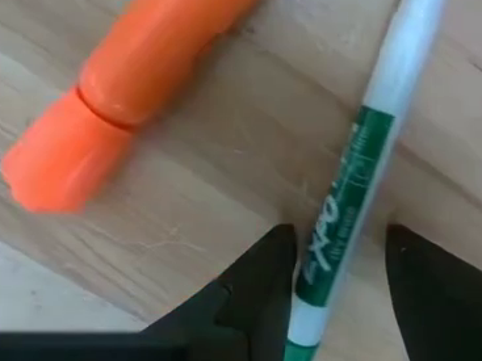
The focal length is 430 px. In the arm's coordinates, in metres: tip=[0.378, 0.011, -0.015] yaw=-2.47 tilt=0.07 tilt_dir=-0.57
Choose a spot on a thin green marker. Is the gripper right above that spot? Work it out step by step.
Thin green marker: pixel (355, 177)
Where the gripper would land: (338, 238)
Gap right in the picture ≈ 0.002 m
Gap up in the picture ≈ 0.019 m
Picture right, in the arm's axes = (cos(yaw), sin(yaw)) = (cos(-2.47), sin(-2.47)) = (-0.783, -0.622)
Picture up, in the arm's axes = (-sin(yaw), cos(yaw)) = (0.622, -0.783)
Move = gap right × picture right + gap up × picture up = 0.002 × (-0.783, -0.622) + 0.019 × (0.622, -0.783) = (0.010, -0.016) m
Target = tip + move = (0.378, 0.011) + (0.010, -0.016) = (0.388, -0.005) m
Distance to move = √(0.010² + (-0.016)²) = 0.019 m
Lined up (within 0.02 m)? 0.019 < 0.02, so yes
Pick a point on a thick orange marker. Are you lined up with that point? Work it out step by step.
Thick orange marker: pixel (150, 59)
Where the gripper would land: (338, 238)
Gap right in the picture ≈ -0.039 m
Gap up in the picture ≈ 0.045 m
Picture right, in the arm's axes = (cos(yaw), sin(yaw)) = (cos(-2.47), sin(-2.47)) = (-0.783, -0.622)
Picture up, in the arm's axes = (-sin(yaw), cos(yaw)) = (0.622, -0.783)
Move = gap right × picture right + gap up × picture up = -0.039 × (-0.783, -0.622) + 0.045 × (0.622, -0.783) = (0.059, -0.011) m
Target = tip + move = (0.378, 0.011) + (0.059, -0.011) = (0.437, 0.000) m
Distance to move = √(0.059² + (-0.011)²) = 0.060 m
Lined up (within 0.02 m)? 0.060 ≥ 0.02, so no
